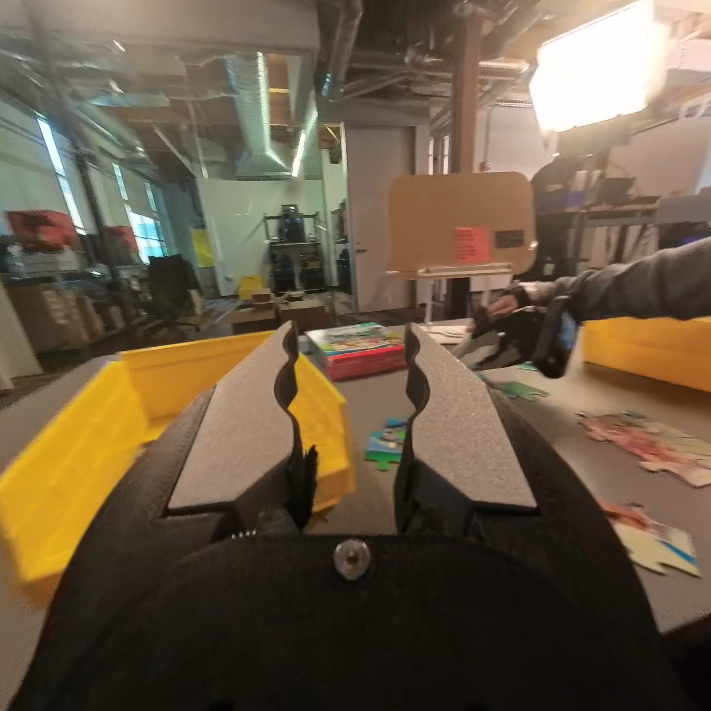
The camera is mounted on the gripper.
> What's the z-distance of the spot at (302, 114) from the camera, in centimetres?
348.2 centimetres
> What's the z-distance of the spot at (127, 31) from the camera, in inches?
82.1 inches
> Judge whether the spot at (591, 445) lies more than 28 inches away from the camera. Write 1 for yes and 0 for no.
0
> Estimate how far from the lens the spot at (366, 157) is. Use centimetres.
393.1 centimetres
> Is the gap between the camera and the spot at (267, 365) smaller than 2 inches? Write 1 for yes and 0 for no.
0
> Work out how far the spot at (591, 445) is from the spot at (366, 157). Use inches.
177.3 inches
